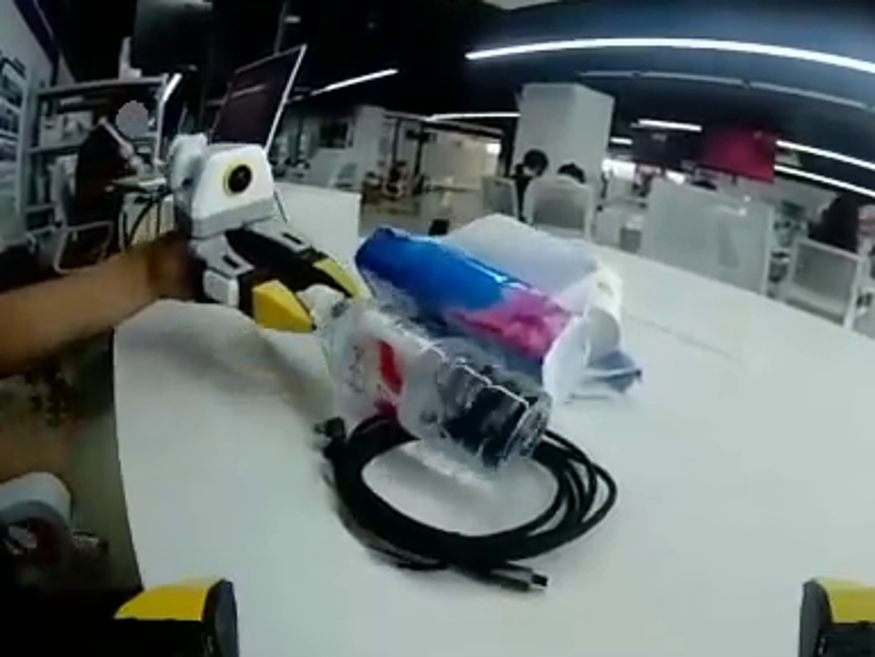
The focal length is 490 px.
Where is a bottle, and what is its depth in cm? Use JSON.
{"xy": [477, 411], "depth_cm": 23.1}
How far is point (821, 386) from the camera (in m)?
0.484
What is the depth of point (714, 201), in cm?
150.6
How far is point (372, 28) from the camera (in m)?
3.571
